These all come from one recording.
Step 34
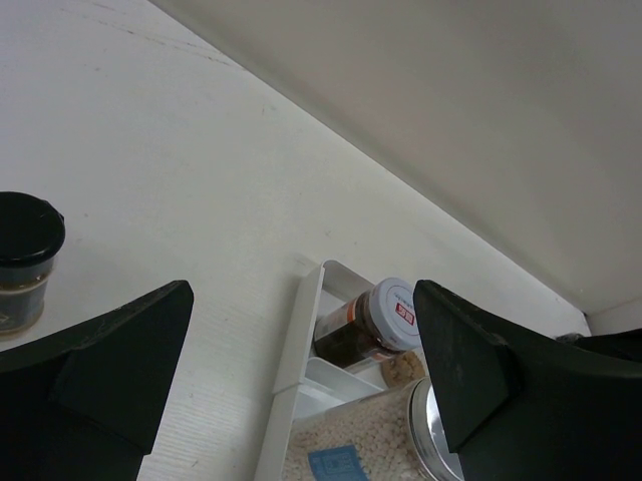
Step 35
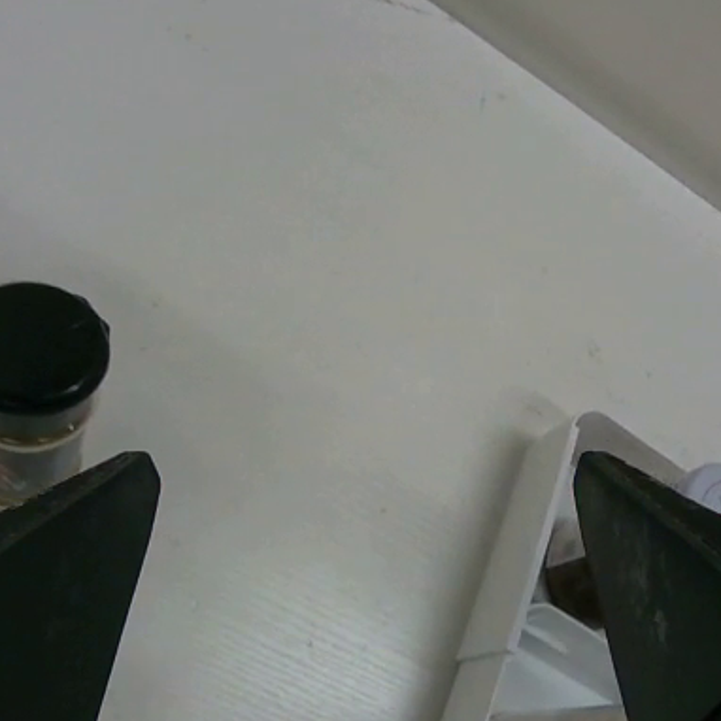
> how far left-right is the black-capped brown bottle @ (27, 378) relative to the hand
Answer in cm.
9.0 cm left
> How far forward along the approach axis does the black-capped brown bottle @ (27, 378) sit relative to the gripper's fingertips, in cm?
~4.3 cm
